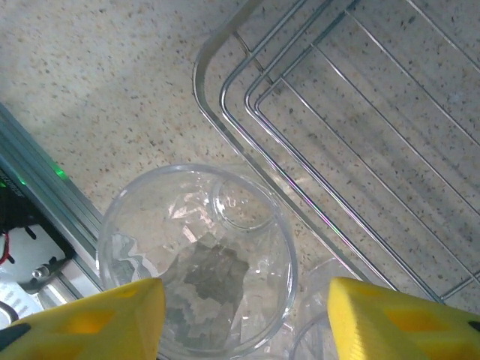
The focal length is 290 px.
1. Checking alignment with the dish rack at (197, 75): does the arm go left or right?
left
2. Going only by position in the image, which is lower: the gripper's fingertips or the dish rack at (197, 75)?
the gripper's fingertips
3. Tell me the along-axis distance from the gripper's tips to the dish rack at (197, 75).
7.3 centimeters
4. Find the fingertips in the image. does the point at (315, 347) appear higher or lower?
lower
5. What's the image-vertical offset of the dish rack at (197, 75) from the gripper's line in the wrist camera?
up 5.7 centimeters
